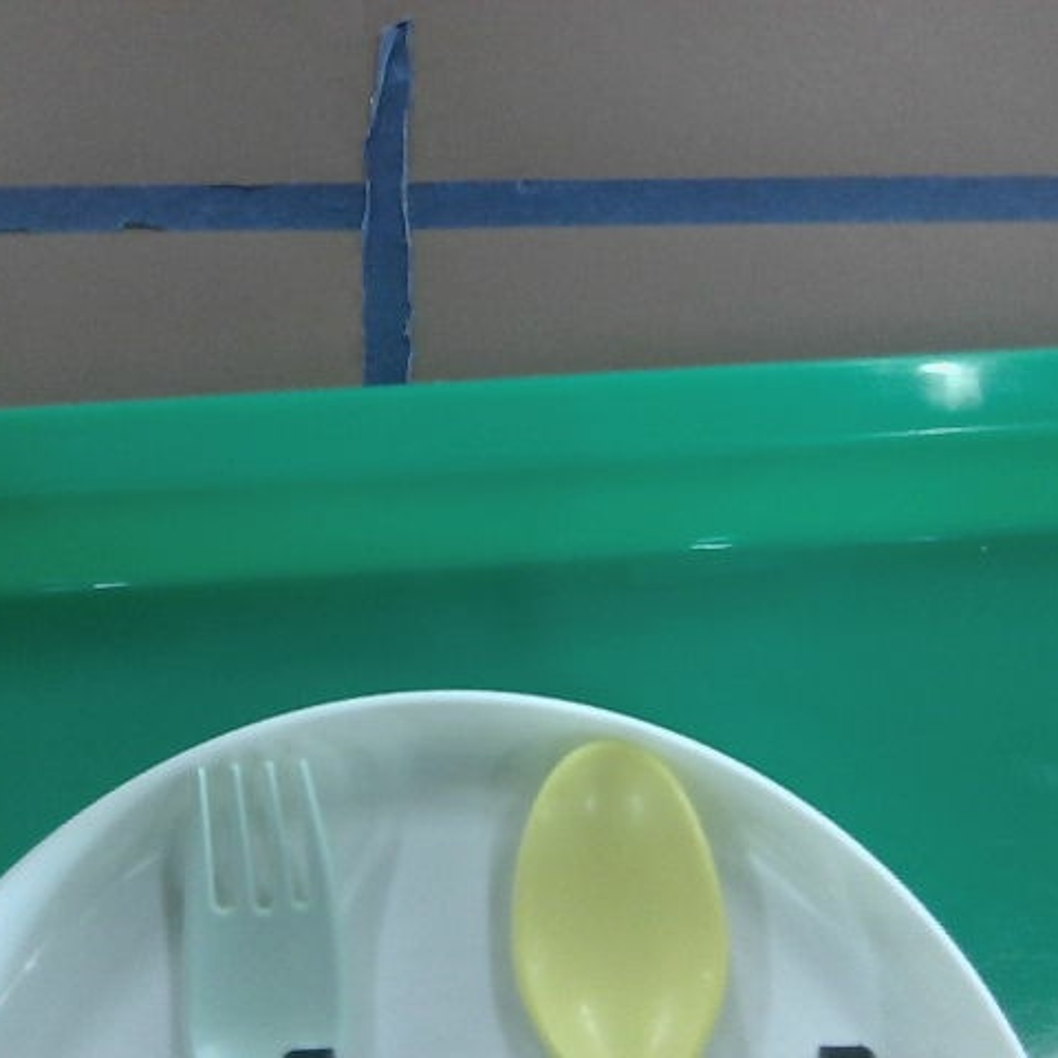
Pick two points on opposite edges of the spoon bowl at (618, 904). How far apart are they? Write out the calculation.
Physical span ≈ 3.2 cm
Opposite edges: (512, 899), (721, 899)
Span in pixels = 721 - 512 = 209 px
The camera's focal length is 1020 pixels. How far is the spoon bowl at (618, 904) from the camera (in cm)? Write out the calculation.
Depth = focal length × physical span / span in pixels = 1020 × 3.2 / 209 = 15.6 cm
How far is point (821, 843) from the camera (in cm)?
16.3
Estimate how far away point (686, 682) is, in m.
0.182
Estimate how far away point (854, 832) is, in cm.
17.8
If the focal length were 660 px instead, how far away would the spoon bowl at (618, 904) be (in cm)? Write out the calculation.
Depth = focal length × physical span / span in pixels = 660 × 3.2 / 209 = 10.1 cm
